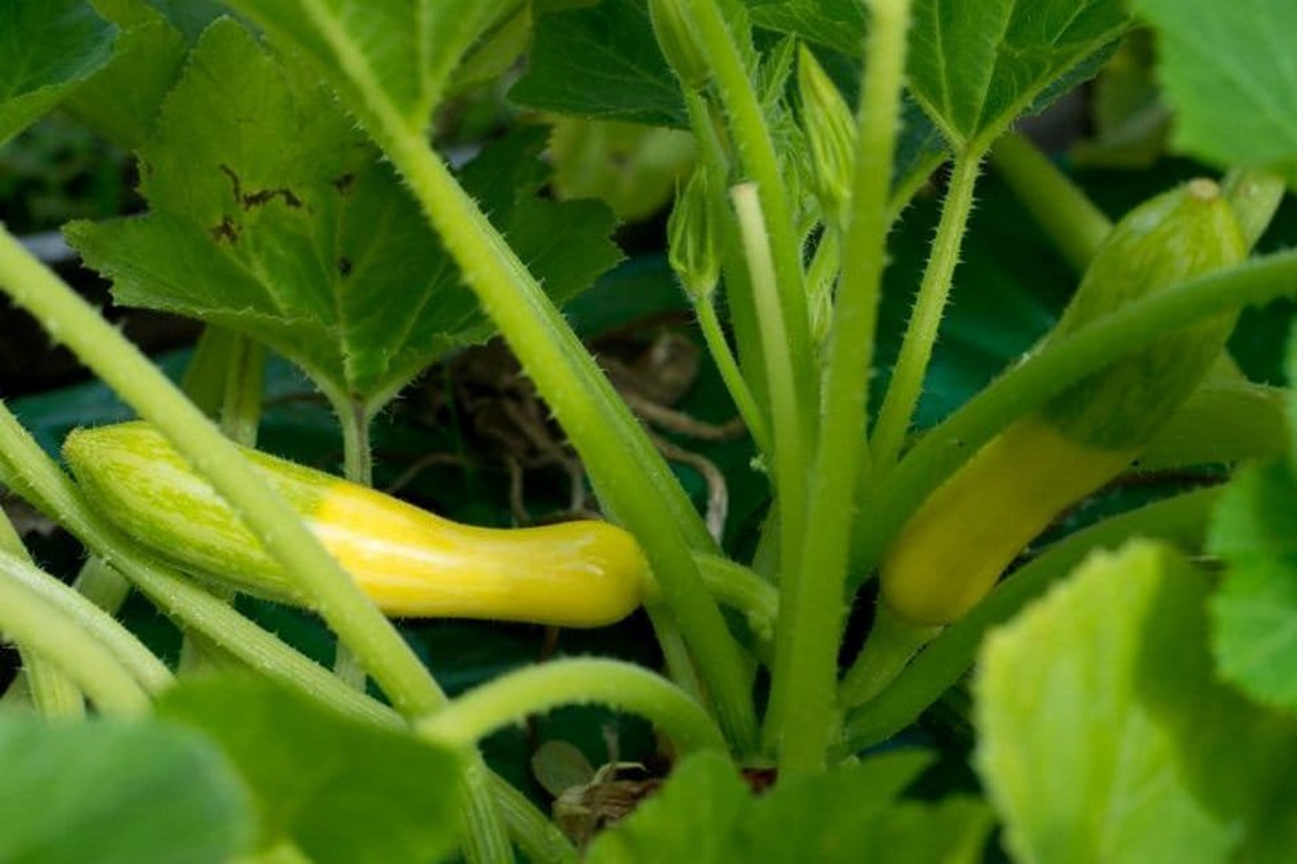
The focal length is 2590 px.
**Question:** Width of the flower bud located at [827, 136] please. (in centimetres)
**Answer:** about 1.3 centimetres

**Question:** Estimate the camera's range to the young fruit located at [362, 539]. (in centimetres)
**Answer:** about 72.1 centimetres

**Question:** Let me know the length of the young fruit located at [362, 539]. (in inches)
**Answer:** about 6.5 inches

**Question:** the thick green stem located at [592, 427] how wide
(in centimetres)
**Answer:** about 1.7 centimetres

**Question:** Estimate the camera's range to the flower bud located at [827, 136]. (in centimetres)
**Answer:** about 70.4 centimetres

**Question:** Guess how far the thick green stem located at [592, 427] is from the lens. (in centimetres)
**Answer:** about 67.8 centimetres

